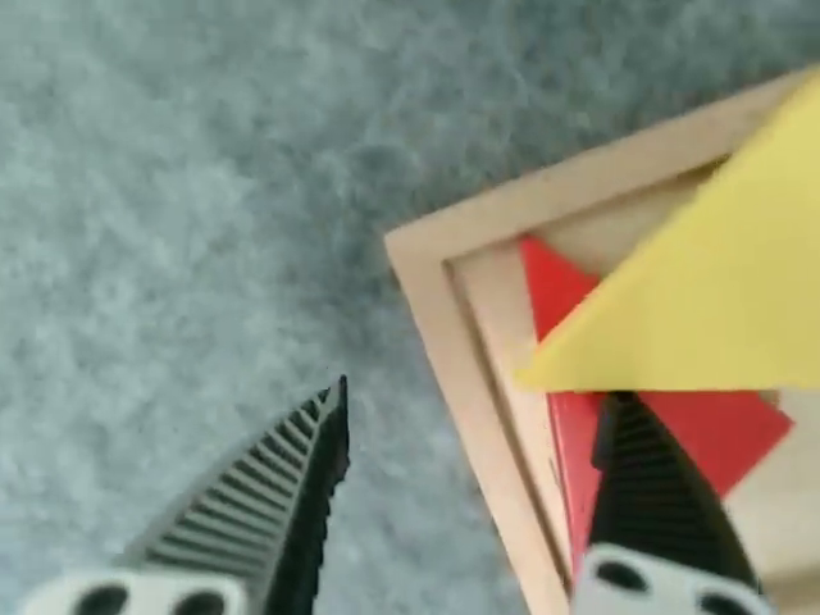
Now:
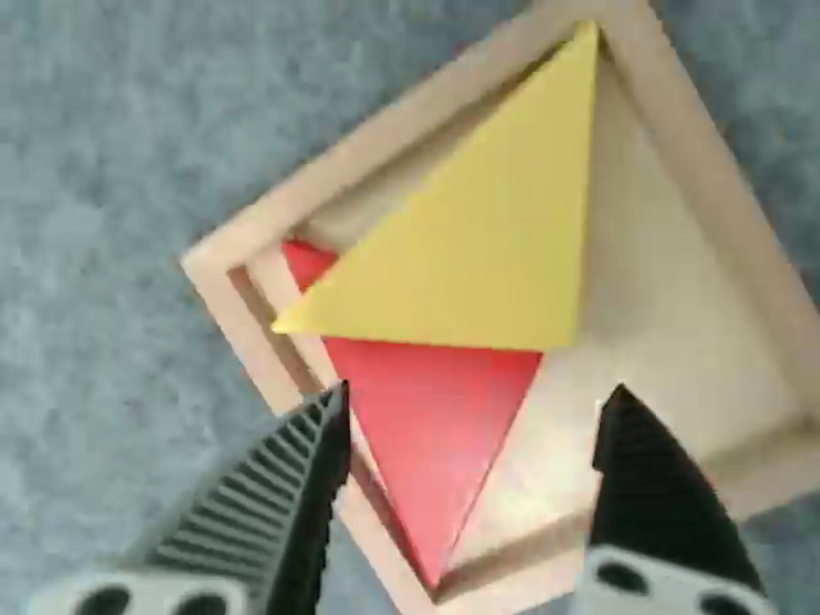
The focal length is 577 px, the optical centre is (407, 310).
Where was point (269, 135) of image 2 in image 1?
[479, 128]
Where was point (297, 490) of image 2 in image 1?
on the gripper
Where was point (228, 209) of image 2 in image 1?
[409, 206]
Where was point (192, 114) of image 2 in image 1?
[387, 87]
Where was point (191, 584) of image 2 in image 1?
on the gripper
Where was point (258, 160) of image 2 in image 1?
[458, 155]
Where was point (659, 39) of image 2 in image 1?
out of view
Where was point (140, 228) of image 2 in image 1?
[294, 212]
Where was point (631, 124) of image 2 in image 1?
out of view
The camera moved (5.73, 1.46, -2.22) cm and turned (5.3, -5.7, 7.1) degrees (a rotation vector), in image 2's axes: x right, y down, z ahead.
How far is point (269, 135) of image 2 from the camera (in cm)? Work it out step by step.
Same point in image 1: (479, 128)
Lens distortion: small
Without the rotation = (479, 128) rotated by (-5.3, 5.7, -7.1) degrees = (516, 172)
Parallax in x = 516 - 269 = 247 px
Pixels from centre = 516 - 407 = 109 px
Depth = (focal length × move right - pixels from centre × move ahead) / parallax = (577 × 5.73 - 109 × (-2.22)) / 247 = (3306.21 - (-241.98)) / 247 = 3548.19 / 247 = 14.4 cm
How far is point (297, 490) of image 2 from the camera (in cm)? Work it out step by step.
Same point in image 1: it moves with the camera, so can't triangulate
Depth ≈ 9.3 cm
